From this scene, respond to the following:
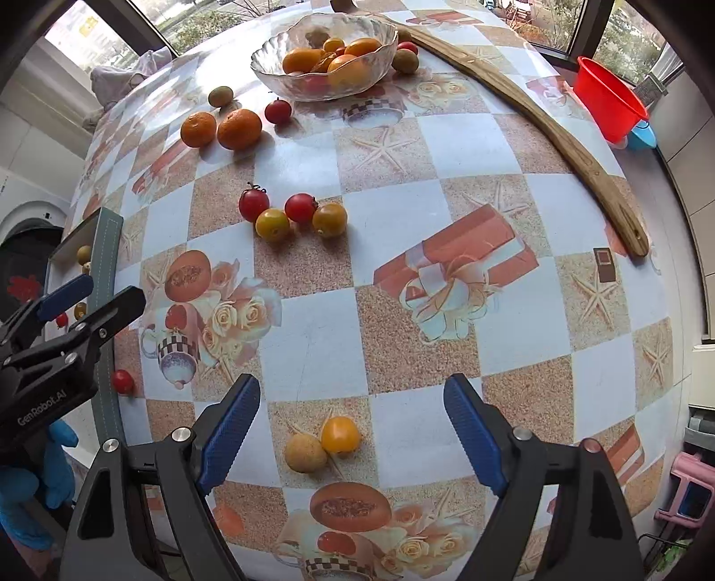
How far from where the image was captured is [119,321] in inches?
4.36

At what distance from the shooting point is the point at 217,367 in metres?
0.17

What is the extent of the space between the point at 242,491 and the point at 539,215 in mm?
286

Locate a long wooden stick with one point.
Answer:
(559, 134)

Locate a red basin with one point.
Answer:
(610,105)

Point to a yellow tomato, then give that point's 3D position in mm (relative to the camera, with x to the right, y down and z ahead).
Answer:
(341, 435), at (-5, 70, 137)

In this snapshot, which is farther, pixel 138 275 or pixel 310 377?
pixel 138 275

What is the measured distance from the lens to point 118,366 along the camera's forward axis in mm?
196

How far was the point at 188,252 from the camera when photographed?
192 millimetres

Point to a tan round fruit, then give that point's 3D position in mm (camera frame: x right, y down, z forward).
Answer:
(306,452), at (-24, 80, 133)

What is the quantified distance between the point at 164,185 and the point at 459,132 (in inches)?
10.84

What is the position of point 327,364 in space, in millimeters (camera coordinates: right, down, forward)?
(-13, 35, 159)

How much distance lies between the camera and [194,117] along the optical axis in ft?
0.59

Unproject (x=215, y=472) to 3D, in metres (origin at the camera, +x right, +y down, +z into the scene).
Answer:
(-0.040, 0.049, 0.063)

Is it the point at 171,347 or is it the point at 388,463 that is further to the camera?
the point at 171,347

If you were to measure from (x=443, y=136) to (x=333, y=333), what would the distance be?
16.1 centimetres

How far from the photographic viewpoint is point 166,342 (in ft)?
0.61

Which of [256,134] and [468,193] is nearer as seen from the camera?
[468,193]

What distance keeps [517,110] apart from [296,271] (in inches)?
9.02

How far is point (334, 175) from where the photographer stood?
0.18m

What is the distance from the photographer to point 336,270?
16.6 centimetres
